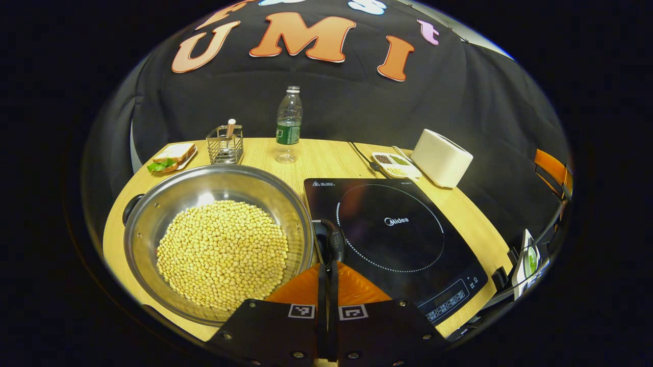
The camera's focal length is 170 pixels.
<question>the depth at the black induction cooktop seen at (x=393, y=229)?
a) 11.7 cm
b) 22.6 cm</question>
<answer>b</answer>
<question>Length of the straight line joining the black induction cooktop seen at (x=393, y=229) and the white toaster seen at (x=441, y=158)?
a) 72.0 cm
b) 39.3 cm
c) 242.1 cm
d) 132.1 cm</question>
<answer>b</answer>
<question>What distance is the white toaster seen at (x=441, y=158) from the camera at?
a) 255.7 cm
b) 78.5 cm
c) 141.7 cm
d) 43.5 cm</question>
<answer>d</answer>
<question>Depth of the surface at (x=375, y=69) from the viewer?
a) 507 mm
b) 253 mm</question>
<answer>a</answer>
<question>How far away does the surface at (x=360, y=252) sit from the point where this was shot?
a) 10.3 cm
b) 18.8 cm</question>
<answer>b</answer>
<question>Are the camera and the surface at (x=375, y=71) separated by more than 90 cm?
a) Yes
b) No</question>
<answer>b</answer>
